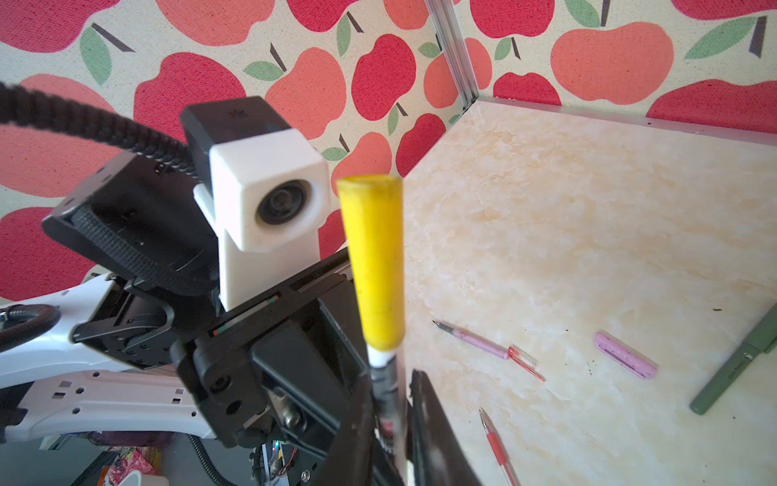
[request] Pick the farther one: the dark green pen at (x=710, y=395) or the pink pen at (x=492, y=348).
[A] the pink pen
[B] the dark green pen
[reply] [A] the pink pen
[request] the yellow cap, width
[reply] 11 millimeters
